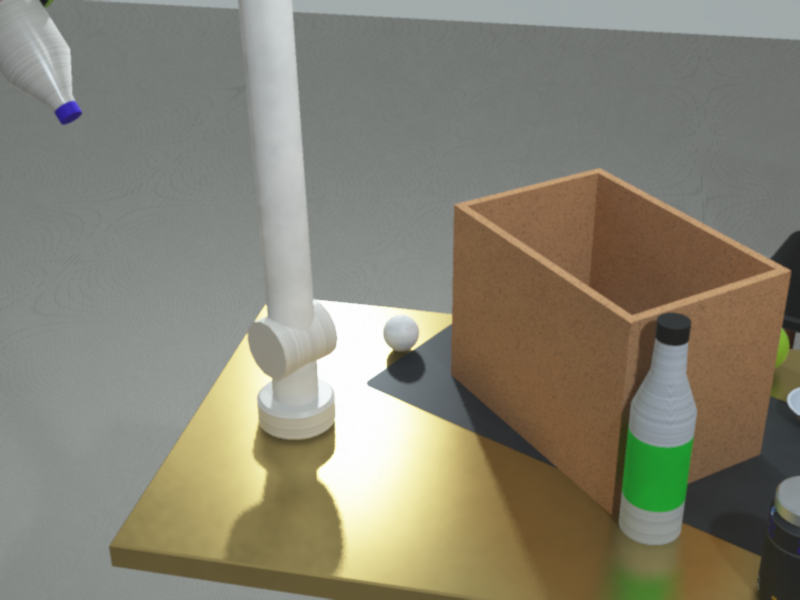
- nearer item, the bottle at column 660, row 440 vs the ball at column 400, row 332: bottle
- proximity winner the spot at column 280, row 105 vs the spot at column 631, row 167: spot at column 280, row 105
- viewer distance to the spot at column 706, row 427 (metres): 1.22
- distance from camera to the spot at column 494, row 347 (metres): 1.32
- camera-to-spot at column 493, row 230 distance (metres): 1.26
